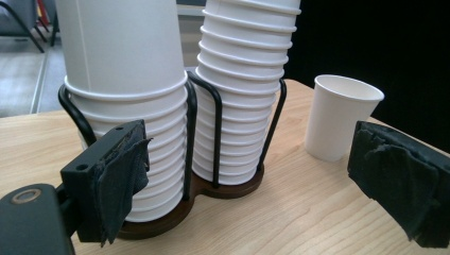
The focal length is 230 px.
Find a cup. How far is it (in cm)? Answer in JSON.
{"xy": [346, 100], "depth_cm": 28.5}
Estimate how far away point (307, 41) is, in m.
1.320
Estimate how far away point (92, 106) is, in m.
0.147
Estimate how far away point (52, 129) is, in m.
0.341
